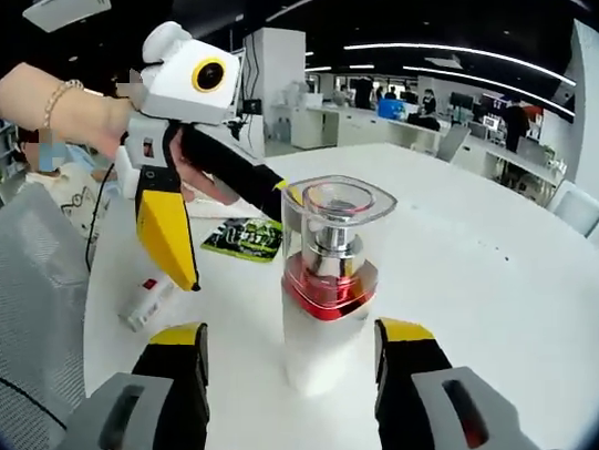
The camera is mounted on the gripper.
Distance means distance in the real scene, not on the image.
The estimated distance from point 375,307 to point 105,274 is 37.5 centimeters.
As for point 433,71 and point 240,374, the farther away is point 433,71.
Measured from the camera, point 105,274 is 25.7 centimeters away.
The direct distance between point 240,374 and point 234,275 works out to 13.4 centimeters.
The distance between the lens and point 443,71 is 424.4 centimeters.
